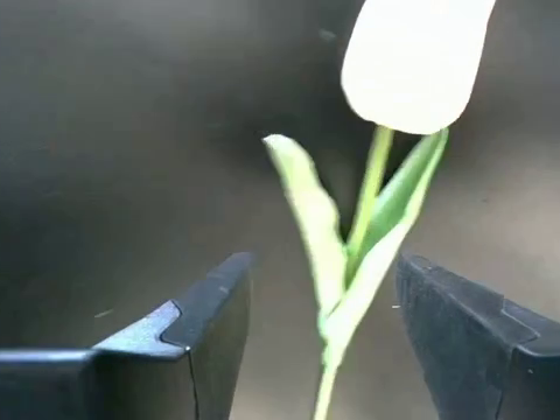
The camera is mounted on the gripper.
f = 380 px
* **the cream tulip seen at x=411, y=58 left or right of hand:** Right.
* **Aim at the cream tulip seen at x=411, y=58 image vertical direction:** Up.
